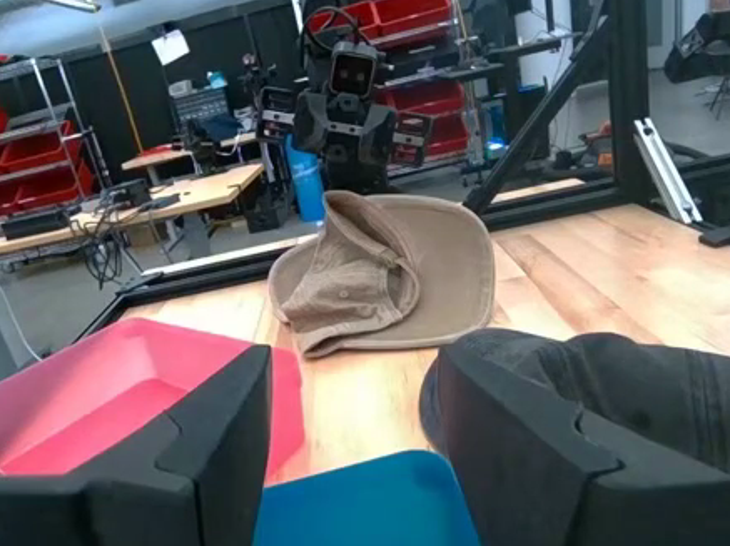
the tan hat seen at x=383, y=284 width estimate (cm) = 14.8
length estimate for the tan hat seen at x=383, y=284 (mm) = 226
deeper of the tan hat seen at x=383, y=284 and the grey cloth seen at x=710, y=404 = tan hat
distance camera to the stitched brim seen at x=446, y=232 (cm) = 53.2
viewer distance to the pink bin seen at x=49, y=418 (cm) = 50.2
